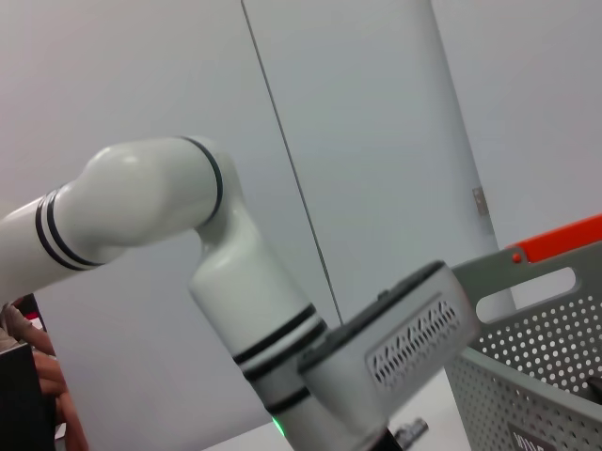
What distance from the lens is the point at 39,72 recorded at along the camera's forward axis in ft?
2.51

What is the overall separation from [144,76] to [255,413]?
507 mm

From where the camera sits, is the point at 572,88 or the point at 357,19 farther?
the point at 357,19

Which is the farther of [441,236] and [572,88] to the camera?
[441,236]

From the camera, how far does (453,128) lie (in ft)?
2.83

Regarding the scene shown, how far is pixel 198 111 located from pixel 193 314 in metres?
0.29

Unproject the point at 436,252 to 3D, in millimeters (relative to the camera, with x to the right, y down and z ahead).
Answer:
(201, 37, 881)

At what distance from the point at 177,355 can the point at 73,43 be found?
450 mm

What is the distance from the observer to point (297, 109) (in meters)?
0.82

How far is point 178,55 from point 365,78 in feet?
0.87

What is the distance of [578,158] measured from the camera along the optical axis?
27.61 inches

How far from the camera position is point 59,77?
768 mm

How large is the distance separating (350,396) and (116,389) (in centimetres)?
61.1

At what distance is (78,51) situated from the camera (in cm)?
76.6

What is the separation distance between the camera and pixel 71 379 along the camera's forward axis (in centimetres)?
80.1

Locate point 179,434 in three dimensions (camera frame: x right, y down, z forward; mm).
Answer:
(-183, 297, 824)

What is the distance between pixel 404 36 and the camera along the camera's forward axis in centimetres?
82.9

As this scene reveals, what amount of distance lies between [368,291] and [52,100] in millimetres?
520

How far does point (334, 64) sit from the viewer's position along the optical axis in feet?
2.69

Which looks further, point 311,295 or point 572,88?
point 311,295

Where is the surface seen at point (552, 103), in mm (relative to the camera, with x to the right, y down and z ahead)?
(303, -153, 708)
